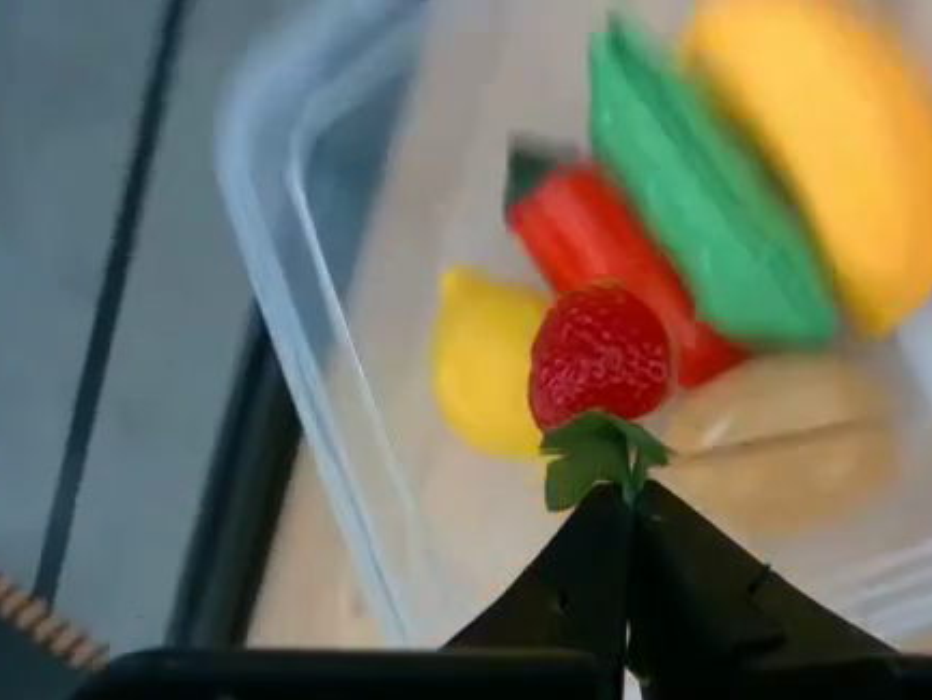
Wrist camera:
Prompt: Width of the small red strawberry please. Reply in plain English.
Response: Around 2.3 centimeters across.

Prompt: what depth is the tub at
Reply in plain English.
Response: The tub sits about 24.6 centimeters away.

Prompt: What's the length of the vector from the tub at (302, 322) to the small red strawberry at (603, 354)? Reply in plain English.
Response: It comes to 17.0 centimeters.

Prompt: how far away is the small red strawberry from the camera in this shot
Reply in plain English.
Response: 10.8 centimeters, roughly.

